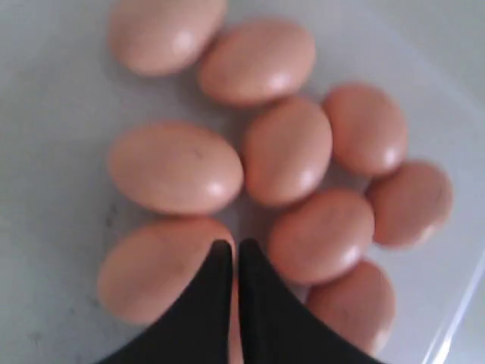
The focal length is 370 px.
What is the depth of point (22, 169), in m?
0.17
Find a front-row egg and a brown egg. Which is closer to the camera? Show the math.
Front-row egg: pixel (286, 144), depth: about 16.7 cm
Brown egg: pixel (174, 167), depth: about 14.6 cm
Compare the depths: 14.6 < 16.7
Answer: brown egg
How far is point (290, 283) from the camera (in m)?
0.20
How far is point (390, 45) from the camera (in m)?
0.24
